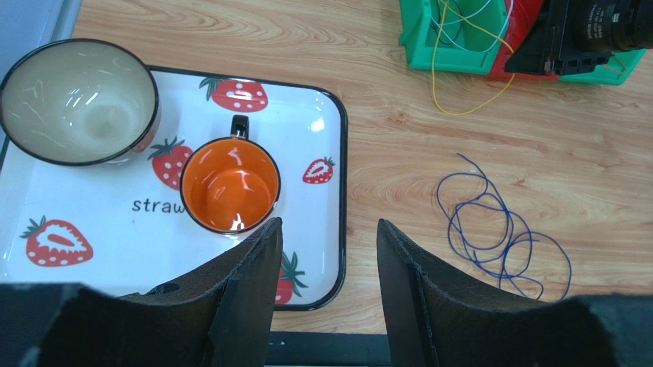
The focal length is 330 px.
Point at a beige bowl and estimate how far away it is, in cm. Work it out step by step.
Location: (80, 115)
Endpoints: (80, 39), (80, 165)
Size in the image = 165 - 39 = 126 px
Actual size: about 12.2 cm
Depth = focal length * actual size / size in the image = 330 * 12.2 / 126 = 32.0 cm
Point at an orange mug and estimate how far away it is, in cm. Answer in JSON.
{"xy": [230, 182], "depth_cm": 37.2}
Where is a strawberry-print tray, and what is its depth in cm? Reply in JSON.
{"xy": [98, 230], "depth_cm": 34.1}
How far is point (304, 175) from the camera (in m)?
0.400
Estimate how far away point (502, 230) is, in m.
0.442
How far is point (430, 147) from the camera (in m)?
0.450
